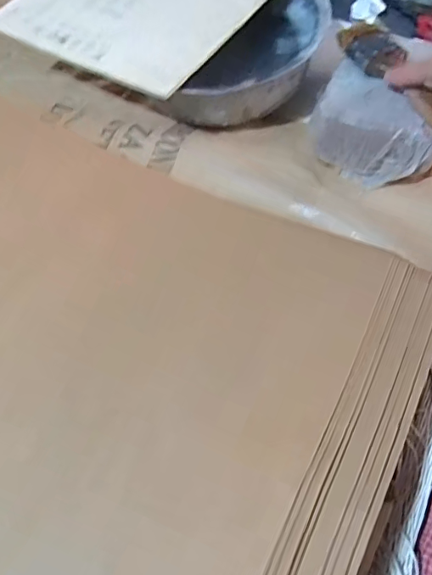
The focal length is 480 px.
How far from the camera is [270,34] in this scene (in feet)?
1.68

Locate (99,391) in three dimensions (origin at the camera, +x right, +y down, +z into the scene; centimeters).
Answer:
(-10.2, 9.4, 44.3)

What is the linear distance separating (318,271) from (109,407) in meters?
0.22

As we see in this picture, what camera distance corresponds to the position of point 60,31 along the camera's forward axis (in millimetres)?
522

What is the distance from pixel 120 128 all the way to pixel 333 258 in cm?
28.0

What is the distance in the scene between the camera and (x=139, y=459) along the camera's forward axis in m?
0.40

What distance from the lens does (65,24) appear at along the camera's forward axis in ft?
1.73

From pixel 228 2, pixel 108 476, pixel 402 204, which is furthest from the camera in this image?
pixel 228 2

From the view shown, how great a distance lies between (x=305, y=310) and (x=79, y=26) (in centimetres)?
37.4

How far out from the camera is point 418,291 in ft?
1.29

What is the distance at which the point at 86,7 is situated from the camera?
1.759ft

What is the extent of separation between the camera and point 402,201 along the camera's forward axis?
0.45 metres

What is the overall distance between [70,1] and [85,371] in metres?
0.40

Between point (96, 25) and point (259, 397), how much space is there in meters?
0.41

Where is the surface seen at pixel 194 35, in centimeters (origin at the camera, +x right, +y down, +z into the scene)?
(-1.9, -24.9, 49.4)

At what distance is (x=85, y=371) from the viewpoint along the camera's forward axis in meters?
0.45

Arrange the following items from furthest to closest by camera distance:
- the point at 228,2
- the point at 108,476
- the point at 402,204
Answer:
the point at 228,2 → the point at 402,204 → the point at 108,476

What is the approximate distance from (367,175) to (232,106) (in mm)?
147

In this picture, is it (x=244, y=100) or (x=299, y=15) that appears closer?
(x=244, y=100)

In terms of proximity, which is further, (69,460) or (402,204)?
(402,204)

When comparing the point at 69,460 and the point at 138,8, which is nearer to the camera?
the point at 69,460

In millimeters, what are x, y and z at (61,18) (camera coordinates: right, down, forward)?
(-158, -280, 535)

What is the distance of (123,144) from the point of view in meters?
0.53
